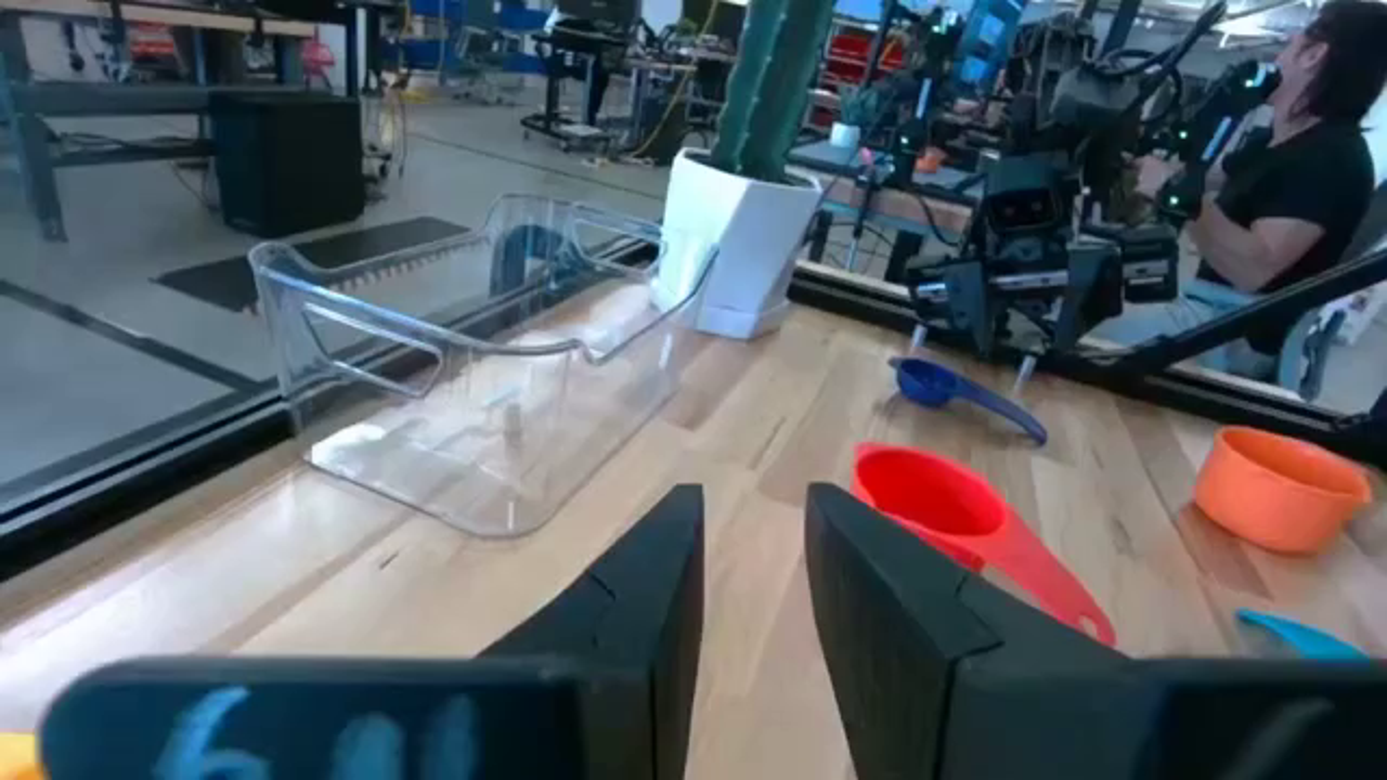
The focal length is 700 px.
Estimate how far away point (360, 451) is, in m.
0.365
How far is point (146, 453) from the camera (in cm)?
31.4
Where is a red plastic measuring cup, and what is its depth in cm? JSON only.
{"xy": [913, 484], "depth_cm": 39.0}
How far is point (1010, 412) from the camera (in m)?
0.554
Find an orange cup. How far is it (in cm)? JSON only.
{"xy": [1284, 490], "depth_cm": 44.2}
